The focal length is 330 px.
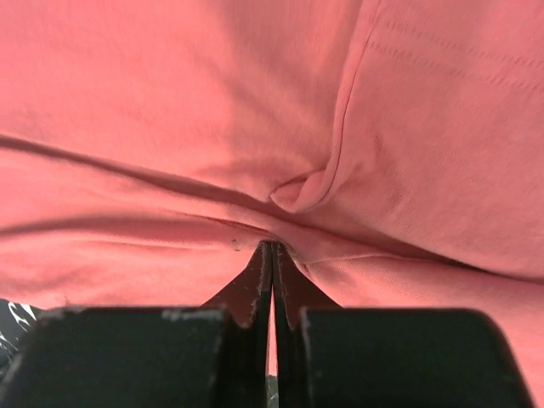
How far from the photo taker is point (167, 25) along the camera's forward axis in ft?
0.390

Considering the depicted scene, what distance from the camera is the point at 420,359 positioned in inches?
1.22

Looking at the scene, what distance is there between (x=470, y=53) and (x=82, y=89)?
0.486ft

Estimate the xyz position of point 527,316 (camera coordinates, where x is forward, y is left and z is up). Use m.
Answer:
(0.127, -0.097, -0.042)

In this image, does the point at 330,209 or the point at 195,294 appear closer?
the point at 330,209

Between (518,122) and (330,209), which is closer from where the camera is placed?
(518,122)

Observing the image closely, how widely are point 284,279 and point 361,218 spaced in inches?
1.76

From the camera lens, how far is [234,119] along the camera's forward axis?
0.129 meters

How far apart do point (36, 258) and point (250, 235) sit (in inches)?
5.62

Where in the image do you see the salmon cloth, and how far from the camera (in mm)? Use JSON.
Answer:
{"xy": [170, 102], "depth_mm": 133}

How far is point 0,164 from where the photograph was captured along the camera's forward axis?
17.6 centimetres

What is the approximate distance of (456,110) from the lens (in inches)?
4.14

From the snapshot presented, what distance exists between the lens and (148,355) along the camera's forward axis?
0.031 metres

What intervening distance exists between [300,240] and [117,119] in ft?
0.311

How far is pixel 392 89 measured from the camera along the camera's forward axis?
106 millimetres

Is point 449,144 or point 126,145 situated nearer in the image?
point 449,144

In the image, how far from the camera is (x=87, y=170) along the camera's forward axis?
161mm

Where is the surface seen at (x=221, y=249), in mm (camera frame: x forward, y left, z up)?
(161, 26, -20)
